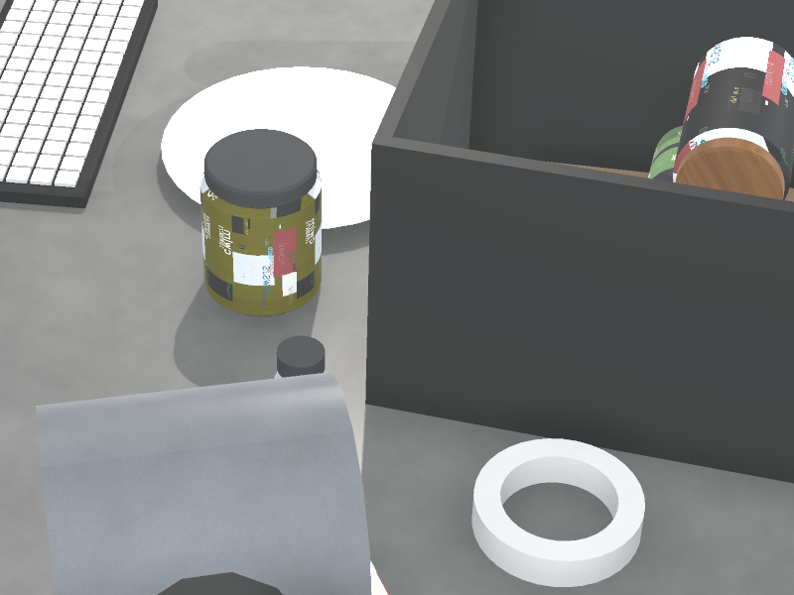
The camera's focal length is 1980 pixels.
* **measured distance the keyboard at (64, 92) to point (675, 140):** 52 cm
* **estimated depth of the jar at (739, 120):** 128 cm
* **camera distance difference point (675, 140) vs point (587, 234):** 21 cm
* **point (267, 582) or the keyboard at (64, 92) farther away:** The keyboard at (64, 92)
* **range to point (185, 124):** 160 cm
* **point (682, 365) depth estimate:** 128 cm
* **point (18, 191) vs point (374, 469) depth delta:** 21 cm
